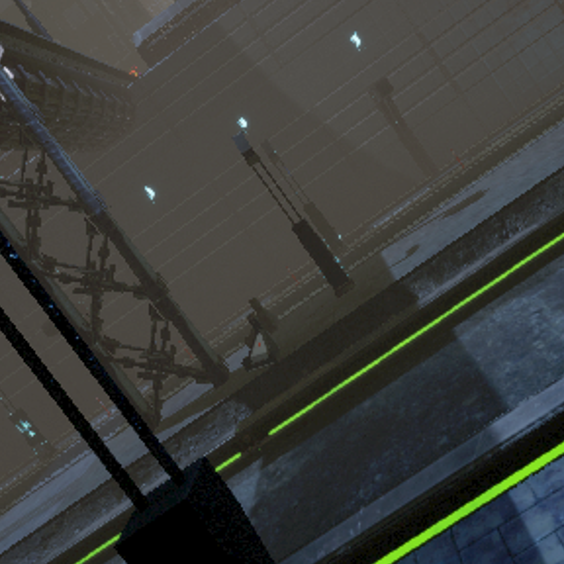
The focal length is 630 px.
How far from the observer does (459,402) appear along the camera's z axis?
34.9 feet

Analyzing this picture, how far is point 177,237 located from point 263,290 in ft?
16.3

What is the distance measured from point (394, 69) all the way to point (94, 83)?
1351cm

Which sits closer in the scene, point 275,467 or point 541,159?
point 275,467

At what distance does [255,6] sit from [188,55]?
3.90 meters

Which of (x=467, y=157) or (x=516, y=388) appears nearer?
(x=516, y=388)

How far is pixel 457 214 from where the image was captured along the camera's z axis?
1789cm

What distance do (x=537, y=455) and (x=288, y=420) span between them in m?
7.85

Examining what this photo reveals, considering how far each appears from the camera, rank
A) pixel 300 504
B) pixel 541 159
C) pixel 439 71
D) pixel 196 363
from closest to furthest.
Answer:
1. pixel 300 504
2. pixel 541 159
3. pixel 196 363
4. pixel 439 71

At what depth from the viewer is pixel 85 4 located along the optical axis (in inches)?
1571

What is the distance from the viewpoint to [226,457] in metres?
15.1

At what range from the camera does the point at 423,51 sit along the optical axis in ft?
92.5

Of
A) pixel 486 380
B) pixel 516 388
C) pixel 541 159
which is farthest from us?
pixel 541 159

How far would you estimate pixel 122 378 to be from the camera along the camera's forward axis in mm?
18944

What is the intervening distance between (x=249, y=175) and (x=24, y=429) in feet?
49.6

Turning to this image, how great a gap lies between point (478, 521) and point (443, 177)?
21.9 m

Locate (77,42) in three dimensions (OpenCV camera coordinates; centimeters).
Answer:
(-1340, -1592, 4032)

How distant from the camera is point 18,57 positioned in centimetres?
1873

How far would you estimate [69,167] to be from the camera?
17.5 meters

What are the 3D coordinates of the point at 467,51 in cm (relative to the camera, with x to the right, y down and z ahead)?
(867, -1081, 2800)

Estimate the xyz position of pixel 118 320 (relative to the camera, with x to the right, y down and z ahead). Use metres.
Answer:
(-8.09, 1.73, 31.93)

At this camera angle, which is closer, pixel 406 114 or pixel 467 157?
pixel 467 157

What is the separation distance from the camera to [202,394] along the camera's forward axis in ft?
62.6
